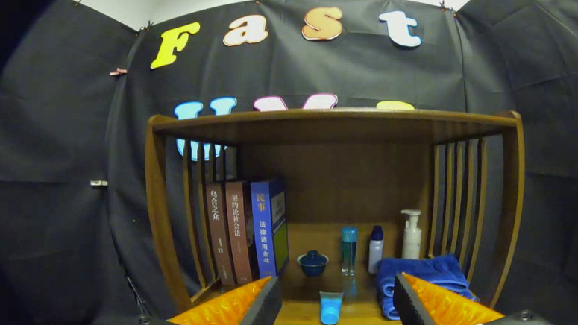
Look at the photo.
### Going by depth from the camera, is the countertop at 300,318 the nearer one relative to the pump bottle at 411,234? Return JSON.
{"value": true}

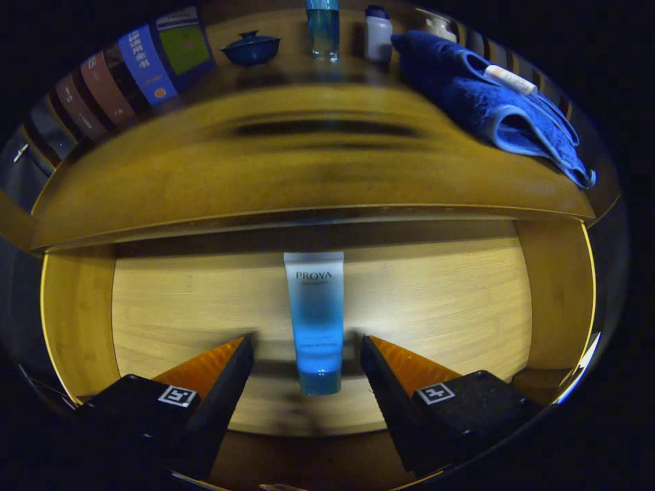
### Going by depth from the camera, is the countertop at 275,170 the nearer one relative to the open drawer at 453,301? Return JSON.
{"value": true}

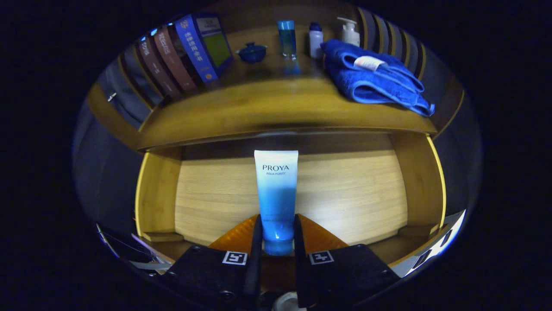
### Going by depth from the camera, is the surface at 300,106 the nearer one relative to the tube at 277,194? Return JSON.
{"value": false}

